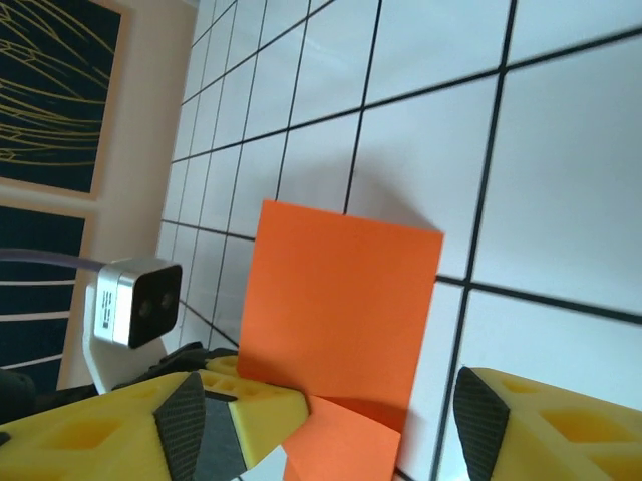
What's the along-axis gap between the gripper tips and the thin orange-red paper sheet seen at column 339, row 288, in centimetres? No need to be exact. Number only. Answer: 10
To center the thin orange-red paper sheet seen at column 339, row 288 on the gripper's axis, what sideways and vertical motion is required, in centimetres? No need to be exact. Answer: 1 right / 4 down
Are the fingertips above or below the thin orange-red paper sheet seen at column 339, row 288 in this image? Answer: below
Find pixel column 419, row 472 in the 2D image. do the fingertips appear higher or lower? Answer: higher
